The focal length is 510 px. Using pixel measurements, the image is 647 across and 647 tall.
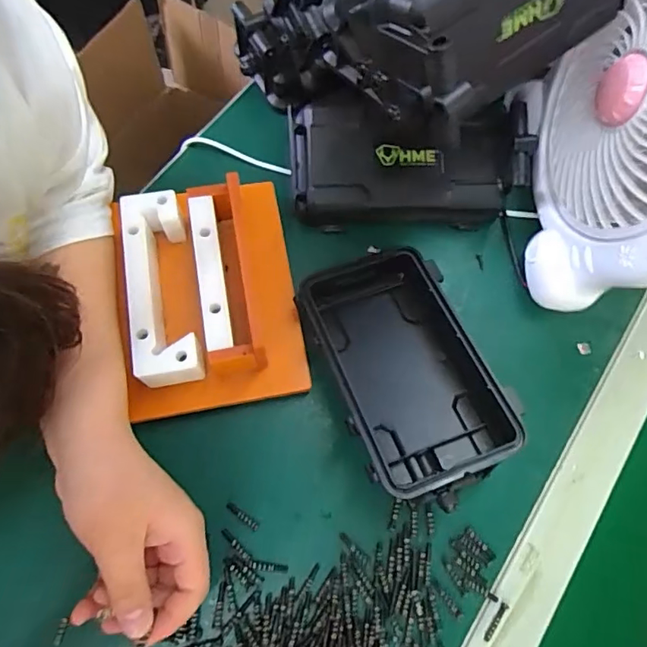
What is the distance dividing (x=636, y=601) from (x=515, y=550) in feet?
0.77

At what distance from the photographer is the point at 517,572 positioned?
34.8cm

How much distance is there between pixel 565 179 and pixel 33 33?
35.3 centimetres

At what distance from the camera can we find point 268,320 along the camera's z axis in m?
0.39

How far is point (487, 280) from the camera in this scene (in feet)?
1.39

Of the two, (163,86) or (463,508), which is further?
(163,86)

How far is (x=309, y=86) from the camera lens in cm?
43.5

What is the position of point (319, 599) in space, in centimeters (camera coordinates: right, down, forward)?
(-0.3, 18.0, 33.1)

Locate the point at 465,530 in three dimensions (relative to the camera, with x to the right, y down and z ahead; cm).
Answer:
(9.8, 14.3, 35.1)

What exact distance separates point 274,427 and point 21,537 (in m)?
0.18

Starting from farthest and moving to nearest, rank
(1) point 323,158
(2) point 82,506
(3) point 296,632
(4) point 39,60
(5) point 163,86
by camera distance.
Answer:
1. (5) point 163,86
2. (1) point 323,158
3. (3) point 296,632
4. (2) point 82,506
5. (4) point 39,60

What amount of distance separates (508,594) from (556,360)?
17.6 cm

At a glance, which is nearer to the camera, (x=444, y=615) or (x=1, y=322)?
(x=1, y=322)

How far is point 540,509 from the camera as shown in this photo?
36.3 cm

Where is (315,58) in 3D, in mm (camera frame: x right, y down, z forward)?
(-6, -215, 413)

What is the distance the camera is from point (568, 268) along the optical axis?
37.6 cm

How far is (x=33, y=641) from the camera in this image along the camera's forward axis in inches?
12.40

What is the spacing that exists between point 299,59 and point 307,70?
1.1 cm

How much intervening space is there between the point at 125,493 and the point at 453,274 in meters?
0.29

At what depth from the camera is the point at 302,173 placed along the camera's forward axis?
0.42m

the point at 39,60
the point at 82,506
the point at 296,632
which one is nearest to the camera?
the point at 39,60

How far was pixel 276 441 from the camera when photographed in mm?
368
